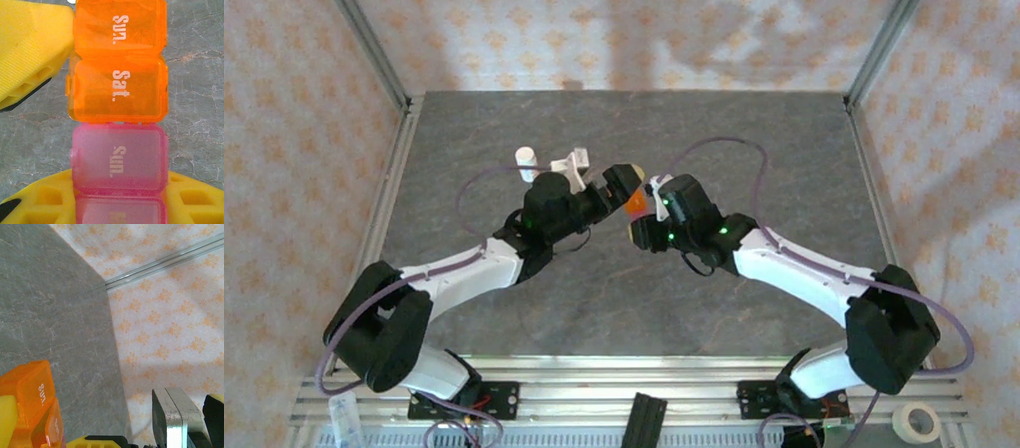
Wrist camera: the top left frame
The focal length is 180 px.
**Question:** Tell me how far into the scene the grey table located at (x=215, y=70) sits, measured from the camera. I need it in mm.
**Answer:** ~211 millimeters

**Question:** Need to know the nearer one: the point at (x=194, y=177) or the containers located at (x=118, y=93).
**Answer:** the containers located at (x=118, y=93)

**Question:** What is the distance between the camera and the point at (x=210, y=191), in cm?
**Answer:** ~6.6 centimeters

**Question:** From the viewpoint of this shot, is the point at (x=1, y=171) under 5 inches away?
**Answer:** no

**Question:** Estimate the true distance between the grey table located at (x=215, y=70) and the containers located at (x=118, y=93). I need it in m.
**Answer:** ~0.190 meters

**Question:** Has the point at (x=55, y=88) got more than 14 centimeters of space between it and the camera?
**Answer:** yes

